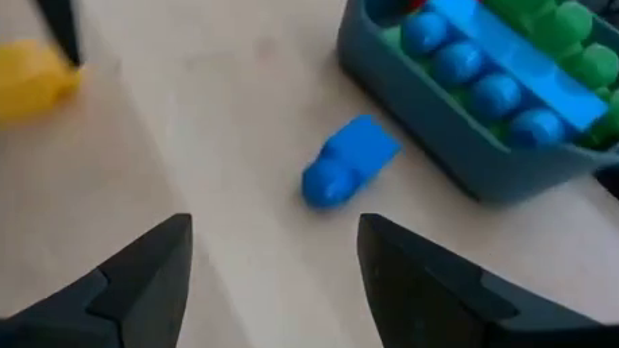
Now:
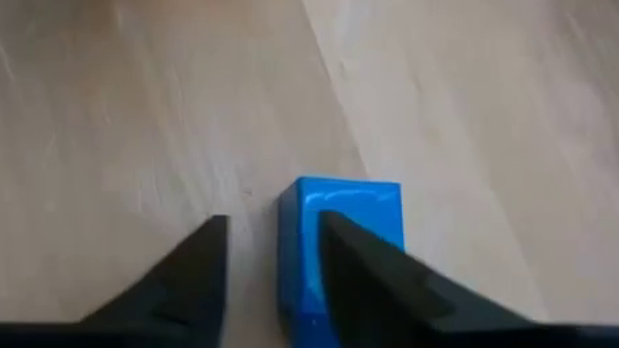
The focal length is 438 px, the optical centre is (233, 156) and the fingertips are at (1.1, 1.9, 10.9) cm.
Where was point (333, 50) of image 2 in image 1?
[168, 153]
